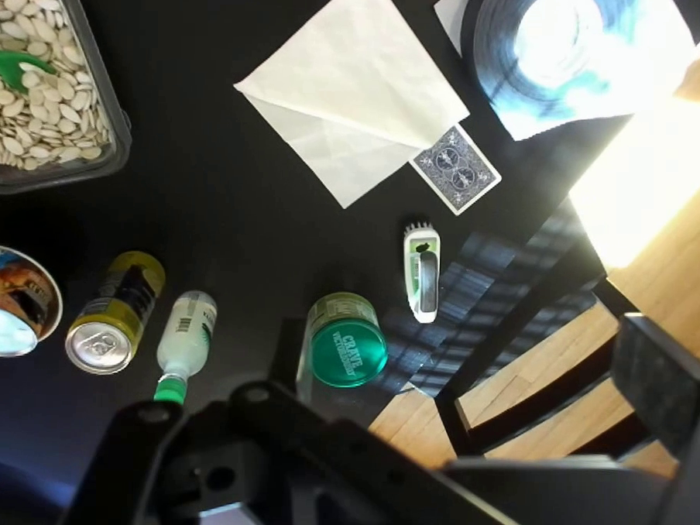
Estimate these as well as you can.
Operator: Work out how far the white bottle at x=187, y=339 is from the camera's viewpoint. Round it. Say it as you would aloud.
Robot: Fifty-five centimetres.
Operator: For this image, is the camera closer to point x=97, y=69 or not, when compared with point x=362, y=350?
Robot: Yep.
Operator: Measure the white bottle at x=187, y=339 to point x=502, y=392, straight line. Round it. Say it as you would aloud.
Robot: One hundred forty-four centimetres.
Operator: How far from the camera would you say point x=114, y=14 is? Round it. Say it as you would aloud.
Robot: Fifty-one centimetres.
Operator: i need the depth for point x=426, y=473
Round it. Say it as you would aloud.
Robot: Nine centimetres.
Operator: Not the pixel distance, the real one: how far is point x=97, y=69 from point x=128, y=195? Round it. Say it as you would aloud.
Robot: Fourteen centimetres.
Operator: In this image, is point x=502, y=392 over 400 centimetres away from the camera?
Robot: Nope.
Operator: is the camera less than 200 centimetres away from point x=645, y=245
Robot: Yep.
